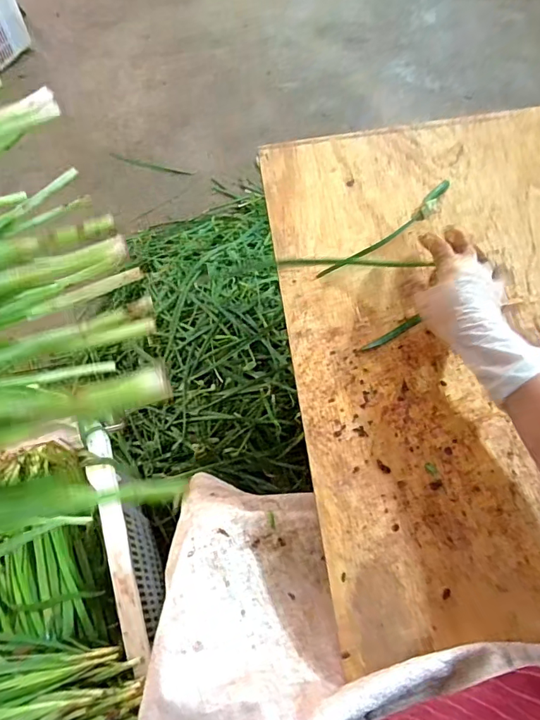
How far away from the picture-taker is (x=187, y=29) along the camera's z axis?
1747 millimetres

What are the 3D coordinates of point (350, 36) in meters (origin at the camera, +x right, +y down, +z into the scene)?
(0.289, -1.160, 1.645)

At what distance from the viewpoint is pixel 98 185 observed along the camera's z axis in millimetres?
1309

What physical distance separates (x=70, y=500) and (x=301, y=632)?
0.29 metres

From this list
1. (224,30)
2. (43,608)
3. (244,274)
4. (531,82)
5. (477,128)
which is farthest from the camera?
(224,30)

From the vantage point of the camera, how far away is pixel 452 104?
54.31 inches

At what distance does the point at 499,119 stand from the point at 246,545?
62.9 centimetres

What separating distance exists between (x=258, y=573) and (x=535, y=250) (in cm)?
46.0

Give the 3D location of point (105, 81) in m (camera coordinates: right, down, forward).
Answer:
(-0.557, -0.944, 1.557)

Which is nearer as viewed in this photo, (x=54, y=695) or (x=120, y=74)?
(x=54, y=695)

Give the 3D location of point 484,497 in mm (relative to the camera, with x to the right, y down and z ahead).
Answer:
(189, 121, 405)

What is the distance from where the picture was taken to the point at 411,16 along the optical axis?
1676 millimetres

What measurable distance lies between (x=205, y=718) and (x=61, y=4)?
2554 millimetres

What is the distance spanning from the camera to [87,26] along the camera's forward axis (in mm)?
1839

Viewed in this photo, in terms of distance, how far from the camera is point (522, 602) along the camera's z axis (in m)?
0.37

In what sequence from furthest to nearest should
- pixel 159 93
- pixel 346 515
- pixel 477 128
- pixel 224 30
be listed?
pixel 224 30 > pixel 159 93 > pixel 477 128 > pixel 346 515

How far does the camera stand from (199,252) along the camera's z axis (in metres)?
1.06

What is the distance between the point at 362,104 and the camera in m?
1.44

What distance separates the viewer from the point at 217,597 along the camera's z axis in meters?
0.41

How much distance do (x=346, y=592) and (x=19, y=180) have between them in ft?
4.82

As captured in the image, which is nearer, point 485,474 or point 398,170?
point 485,474

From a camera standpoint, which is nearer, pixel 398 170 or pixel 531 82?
pixel 398 170

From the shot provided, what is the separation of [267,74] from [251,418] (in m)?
1.31
